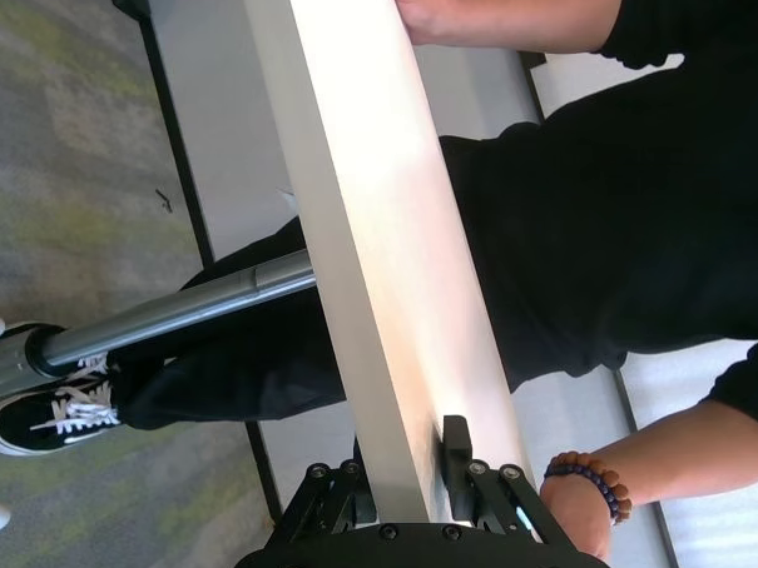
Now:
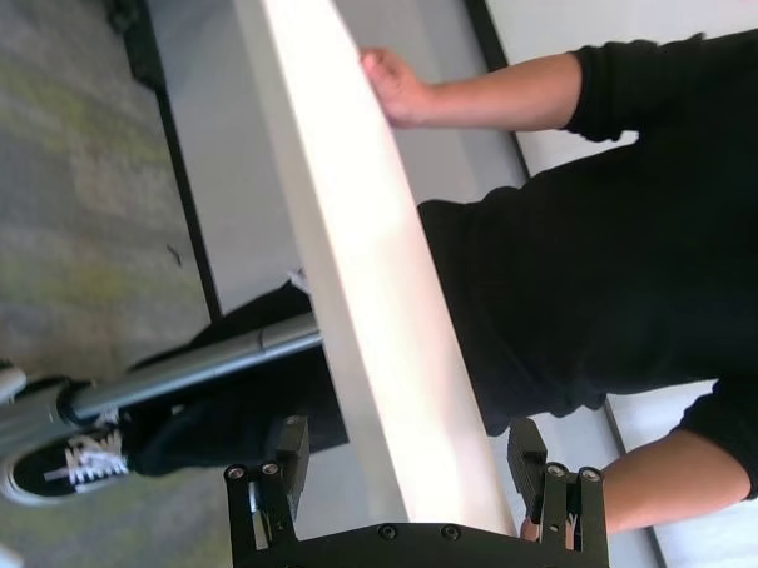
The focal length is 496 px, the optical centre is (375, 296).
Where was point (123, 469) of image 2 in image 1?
[113, 421]
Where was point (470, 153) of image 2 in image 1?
[480, 92]
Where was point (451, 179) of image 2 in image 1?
[459, 121]
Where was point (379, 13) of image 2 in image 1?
out of view
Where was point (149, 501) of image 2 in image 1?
[143, 452]
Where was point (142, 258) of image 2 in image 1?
[129, 202]
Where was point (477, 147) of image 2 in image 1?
[488, 86]
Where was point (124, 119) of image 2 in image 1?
[105, 49]
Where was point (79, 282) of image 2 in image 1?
[61, 225]
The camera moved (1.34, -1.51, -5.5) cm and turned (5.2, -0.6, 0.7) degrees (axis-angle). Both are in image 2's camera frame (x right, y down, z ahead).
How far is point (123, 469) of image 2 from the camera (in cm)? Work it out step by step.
In image 1: (113, 421)
Lens distortion: small
Corrected for the turn = (113, 421) rotated by (-5.2, 0.6, -0.7) degrees = (114, 473)
Disparity in x = 114 - 123 = -9 px, too small to triangulate
Estimated depth ≈ 91.5 cm
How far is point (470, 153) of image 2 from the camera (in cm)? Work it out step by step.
In image 1: (480, 92)
Lens distortion: small
Corrected for the turn = (480, 92) rotated by (-5.2, 0.6, -0.7) degrees = (480, 141)
Disparity in y = 141 - 153 = -12 px
Pixels from centre = 141 - 296 = -155 px
Depth = (focal length * move down - pixels from centre * move ahead) / disparity = (496 * (-1.51) - (-155) * (-5.5)) / (-12) = (-748.96 - 852.5) / (-12) = -1601.46 / (-12) = 133.5 cm
